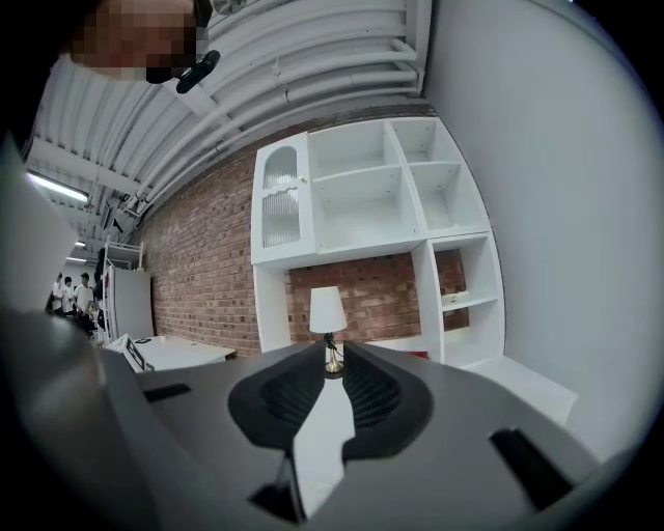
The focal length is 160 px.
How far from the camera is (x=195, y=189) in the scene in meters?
1.35

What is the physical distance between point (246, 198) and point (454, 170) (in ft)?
4.57

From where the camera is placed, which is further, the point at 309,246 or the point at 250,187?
the point at 250,187

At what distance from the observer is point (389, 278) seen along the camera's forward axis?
82.6 cm

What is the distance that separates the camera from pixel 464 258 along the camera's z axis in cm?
65.3

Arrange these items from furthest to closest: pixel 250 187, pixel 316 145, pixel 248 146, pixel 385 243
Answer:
1. pixel 248 146
2. pixel 250 187
3. pixel 316 145
4. pixel 385 243

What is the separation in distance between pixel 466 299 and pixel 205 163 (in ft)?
8.37

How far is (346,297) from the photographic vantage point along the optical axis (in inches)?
34.01

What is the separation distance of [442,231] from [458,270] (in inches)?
16.19

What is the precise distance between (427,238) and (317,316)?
51.5cm

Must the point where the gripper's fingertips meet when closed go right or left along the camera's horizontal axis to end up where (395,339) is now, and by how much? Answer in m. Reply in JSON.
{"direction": "right", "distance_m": 0.315}

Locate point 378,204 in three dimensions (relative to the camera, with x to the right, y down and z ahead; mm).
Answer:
(241, -329, 813)

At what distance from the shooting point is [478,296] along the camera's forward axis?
0.56 metres

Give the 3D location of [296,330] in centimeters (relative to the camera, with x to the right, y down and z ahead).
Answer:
(-23.3, 40.3, 90.2)

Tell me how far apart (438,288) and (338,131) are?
34.34 inches

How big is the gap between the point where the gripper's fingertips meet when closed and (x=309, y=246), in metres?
0.50

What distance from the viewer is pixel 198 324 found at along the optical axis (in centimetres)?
110.3

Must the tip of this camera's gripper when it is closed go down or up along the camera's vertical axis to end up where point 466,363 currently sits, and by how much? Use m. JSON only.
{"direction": "down", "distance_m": 0.337}

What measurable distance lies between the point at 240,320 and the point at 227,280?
32.2cm

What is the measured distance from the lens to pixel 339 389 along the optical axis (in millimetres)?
488

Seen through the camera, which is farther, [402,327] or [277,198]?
[402,327]

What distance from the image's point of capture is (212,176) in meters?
1.30

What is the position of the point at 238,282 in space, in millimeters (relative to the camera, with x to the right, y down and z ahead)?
(-700, 132, 1033)

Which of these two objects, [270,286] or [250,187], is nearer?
[270,286]

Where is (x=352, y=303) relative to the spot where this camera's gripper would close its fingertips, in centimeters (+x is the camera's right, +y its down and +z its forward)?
(10.7, 16.3, 74.6)

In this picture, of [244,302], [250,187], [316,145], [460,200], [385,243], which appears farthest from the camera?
[250,187]

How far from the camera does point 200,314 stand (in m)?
1.10
